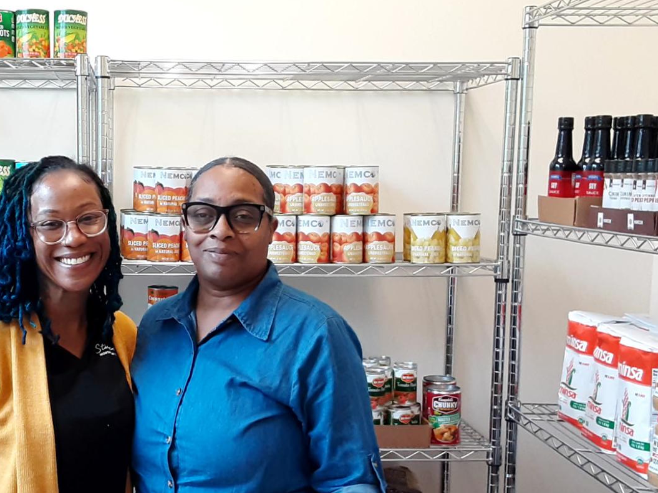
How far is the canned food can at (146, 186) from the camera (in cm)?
233.6
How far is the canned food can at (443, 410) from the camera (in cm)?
243.4
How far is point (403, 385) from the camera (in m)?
2.42
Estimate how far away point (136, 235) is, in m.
2.33
